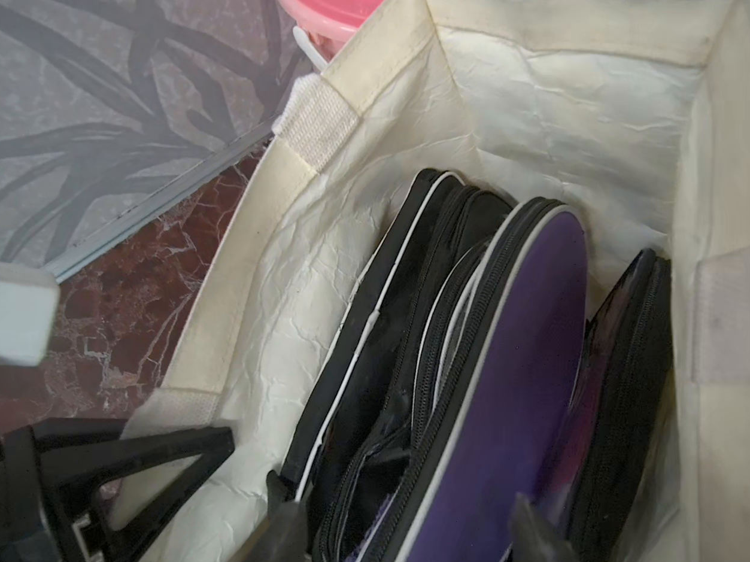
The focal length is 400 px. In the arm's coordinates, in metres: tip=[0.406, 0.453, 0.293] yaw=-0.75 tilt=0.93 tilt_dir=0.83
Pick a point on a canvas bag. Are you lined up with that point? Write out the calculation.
Canvas bag: at (603, 99)
Where the gripper would land if lowered vertically: (411, 514)
Gap right in the picture ≈ 0.090 m
Gap up in the picture ≈ 0.160 m
Picture right, in the arm's axes = (cos(yaw), sin(yaw)) = (cos(-0.75), sin(-0.75)) = (0.732, -0.682)
Picture up, in the arm's axes = (-sin(yaw), cos(yaw)) = (0.682, 0.732)
Move = gap right · picture right + gap up · picture up = 0.090 · (0.732, -0.682) + 0.160 · (0.682, 0.732) = (0.175, 0.056) m
New position = tip + move = (0.406, 0.453) + (0.175, 0.056) = (0.581, 0.509) m
Distance to move = √(0.175² + 0.056²) = 0.184 m
Lined up (within 0.02 m)? 0.184 ≥ 0.02, so no
